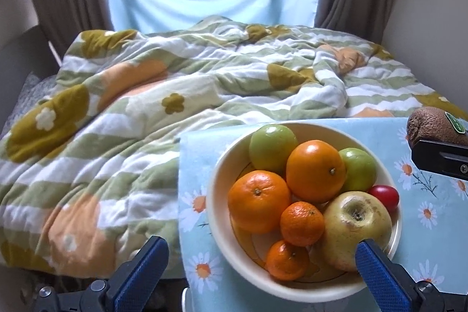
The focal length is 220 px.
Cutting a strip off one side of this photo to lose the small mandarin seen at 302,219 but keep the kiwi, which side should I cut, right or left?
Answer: left
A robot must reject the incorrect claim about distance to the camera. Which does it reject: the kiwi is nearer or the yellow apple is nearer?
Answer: the yellow apple is nearer
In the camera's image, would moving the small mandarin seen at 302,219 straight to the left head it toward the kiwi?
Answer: no
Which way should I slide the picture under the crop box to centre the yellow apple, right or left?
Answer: left
